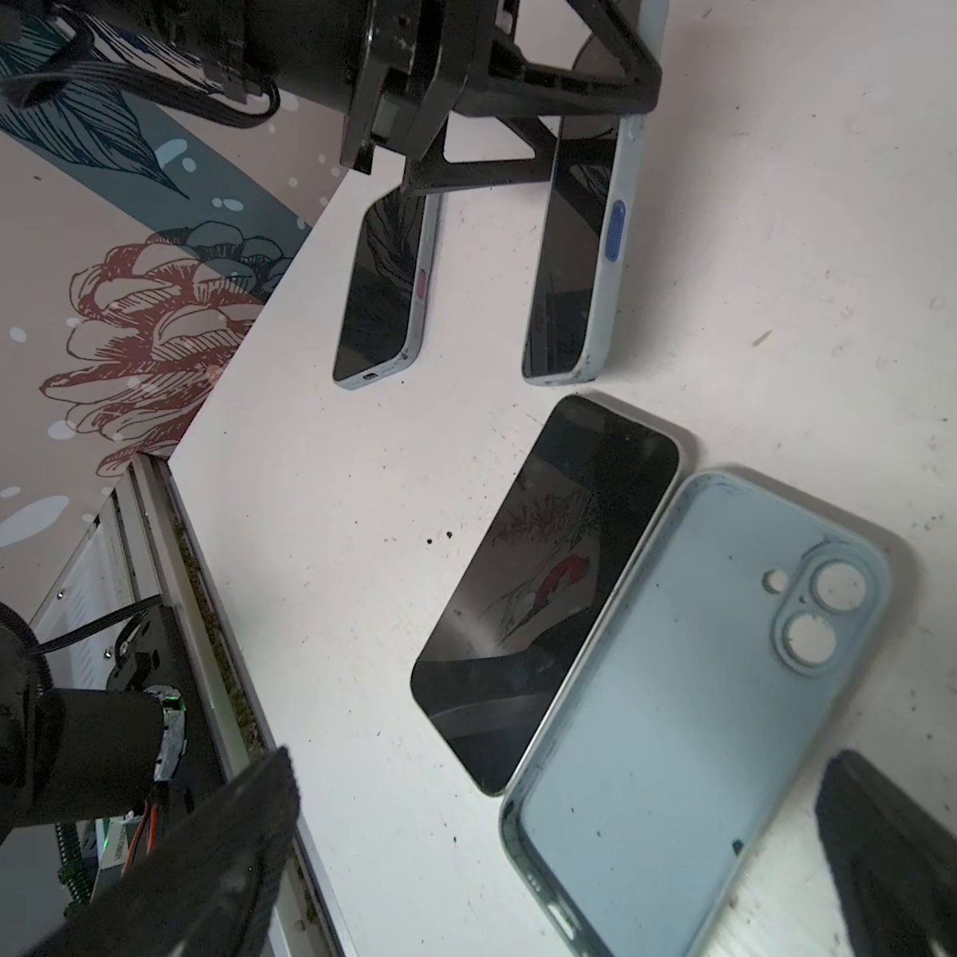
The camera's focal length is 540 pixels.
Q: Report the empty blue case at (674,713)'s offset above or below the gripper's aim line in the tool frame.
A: Down: 6.2cm
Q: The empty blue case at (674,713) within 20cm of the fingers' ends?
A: Yes
